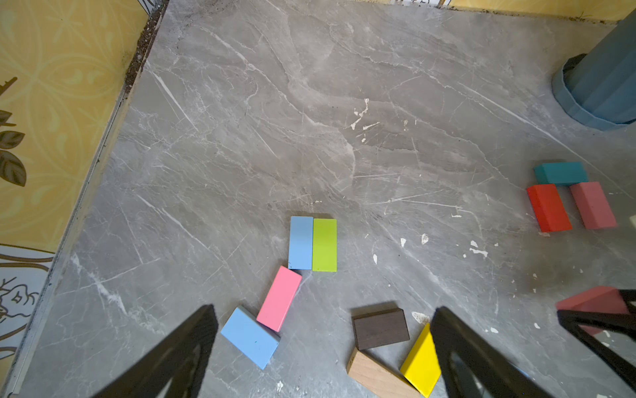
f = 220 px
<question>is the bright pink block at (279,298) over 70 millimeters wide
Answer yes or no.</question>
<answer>No</answer>
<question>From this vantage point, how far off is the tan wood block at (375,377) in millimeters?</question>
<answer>237 millimeters</answer>
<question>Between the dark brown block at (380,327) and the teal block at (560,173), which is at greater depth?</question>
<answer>The teal block</answer>
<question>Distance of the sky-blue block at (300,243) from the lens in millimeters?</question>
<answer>274 millimeters</answer>
